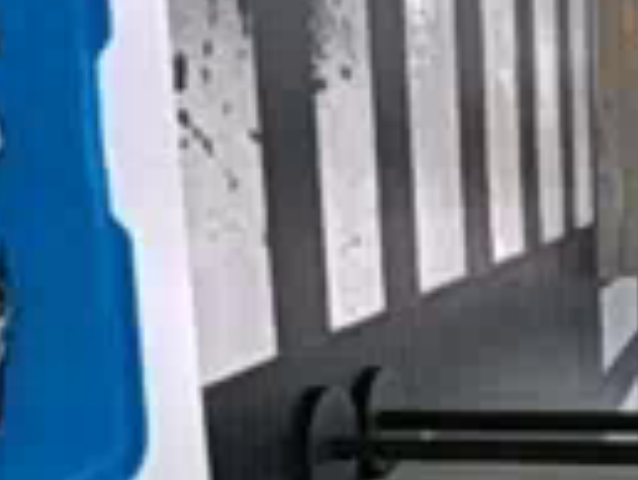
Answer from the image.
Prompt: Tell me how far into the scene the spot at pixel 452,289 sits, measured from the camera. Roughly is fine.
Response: 3.8 metres

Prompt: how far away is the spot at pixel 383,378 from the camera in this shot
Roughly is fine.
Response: 3.1 metres

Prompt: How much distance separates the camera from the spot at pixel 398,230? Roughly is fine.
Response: 3.3 metres

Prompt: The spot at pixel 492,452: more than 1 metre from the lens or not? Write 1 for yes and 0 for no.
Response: 1

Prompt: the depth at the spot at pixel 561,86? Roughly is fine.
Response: 5.7 metres

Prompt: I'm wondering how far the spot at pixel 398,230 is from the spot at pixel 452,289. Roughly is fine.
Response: 0.6 metres

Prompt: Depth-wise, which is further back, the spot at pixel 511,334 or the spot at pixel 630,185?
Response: the spot at pixel 630,185

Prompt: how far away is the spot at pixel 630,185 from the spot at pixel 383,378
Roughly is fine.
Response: 4.6 metres

